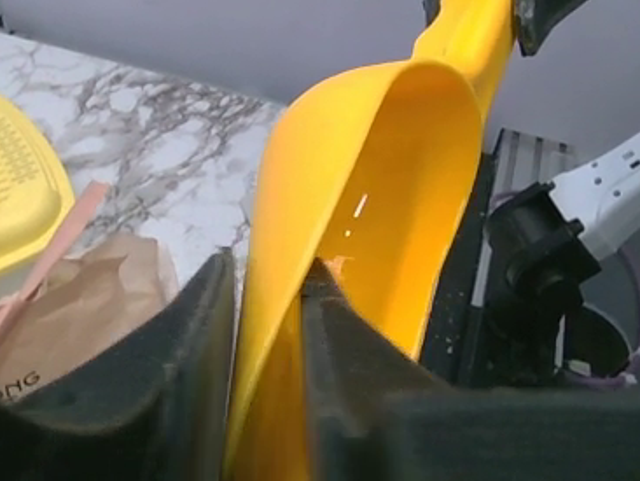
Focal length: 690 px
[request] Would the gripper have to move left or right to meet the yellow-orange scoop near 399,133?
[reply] right
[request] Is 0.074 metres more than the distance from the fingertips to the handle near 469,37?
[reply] no
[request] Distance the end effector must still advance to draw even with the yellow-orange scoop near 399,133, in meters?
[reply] 0.050
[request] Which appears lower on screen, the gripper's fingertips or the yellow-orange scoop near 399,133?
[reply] the gripper's fingertips
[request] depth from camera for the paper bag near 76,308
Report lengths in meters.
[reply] 0.316
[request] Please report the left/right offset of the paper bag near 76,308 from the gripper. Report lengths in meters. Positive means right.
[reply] -0.096
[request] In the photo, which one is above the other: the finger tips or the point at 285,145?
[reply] the point at 285,145
